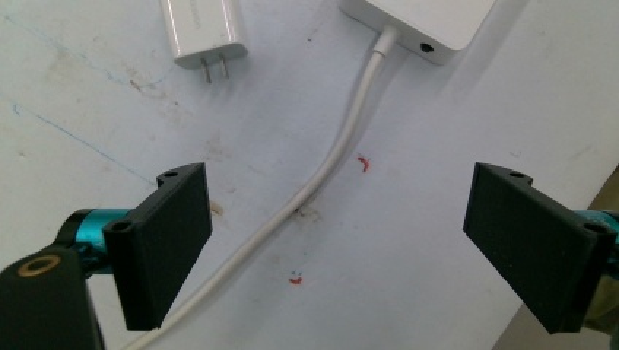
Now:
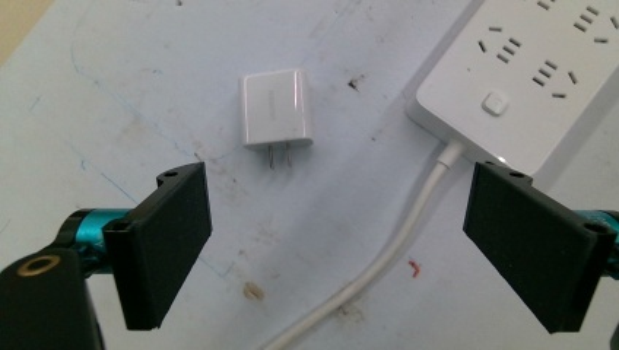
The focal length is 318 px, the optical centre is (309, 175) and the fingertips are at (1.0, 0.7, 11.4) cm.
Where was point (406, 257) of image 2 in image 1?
[355, 154]
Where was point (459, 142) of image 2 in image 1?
[393, 27]
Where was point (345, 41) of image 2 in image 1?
out of view
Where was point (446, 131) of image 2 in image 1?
[380, 19]
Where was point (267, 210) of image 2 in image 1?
[214, 128]
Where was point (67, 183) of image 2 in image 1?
[4, 130]
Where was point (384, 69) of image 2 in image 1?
out of view
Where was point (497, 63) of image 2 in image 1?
out of view
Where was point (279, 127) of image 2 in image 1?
[206, 34]
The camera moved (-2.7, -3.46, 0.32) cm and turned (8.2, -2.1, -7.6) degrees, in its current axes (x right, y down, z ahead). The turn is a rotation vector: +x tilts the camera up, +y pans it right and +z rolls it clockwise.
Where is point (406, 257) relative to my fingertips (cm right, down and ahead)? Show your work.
Match in image 1: (355, 154)
Lens distortion: small
With the camera's turn undone = (355, 154) rotated by (-8.2, 2.1, 7.6) degrees = (366, 207)
Shift in y = 207 - 257 = -50 px
Pixels from centre = 207 - 175 = 32 px
Depth = (focal length × move down - pixels from centre × move ahead) / shift = (318 × (-3.46) - 32 × 0.32) / (-50) = (-1100.28 - 10.24) / (-50) = -1110.52 / (-50) = 22.2 cm
Right of the camera = (x - centre x) × depth / focal length = (406 - 309) × 22.2 / 318 = 6.8 cm
Down from the camera = (y - centre y) × depth / focal length = (257 - 175) × 22.2 / 318 = 5.7 cm
Offset = (right, down, depth) - fingertips = (6.8, 5.7, 22.2) - (1.0, 0.7, 11.4) = (5.8, 5.0, 10.8) cm
Between the fingers? no
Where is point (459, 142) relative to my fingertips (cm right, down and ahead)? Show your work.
Match in image 1: (393, 27)
Lens distortion: small
With the camera's turn undone = (393, 27) rotated by (-8.2, 2.1, 7.6) degrees = (416, 90)
Shift in y = 90 - 142 = -52 px
Pixels from centre = 90 - 175 = -85 px
Depth = (focal length × move down - pixels from centre × move ahead) / shift = (318 × (-3.46) - (-85) × 0.32) / (-52) = (-1100.28 - (-27.2)) / (-52) = -1073.08 / (-52) = 20.6 cm
Right of the camera = (x - centre x) × depth / focal length = (459 - 309) × 20.6 / 318 = 9.7 cm
Down from the camera = (y - centre y) × depth / focal length = (142 - 175) × 20.6 / 318 = -2.1 cm
Offset = (right, down, depth) - fingertips = (9.7, -2.1, 20.6) - (1.0, 0.7, 11.4) = (8.7, -2.8, 9.2) cm
Between the fingers? no
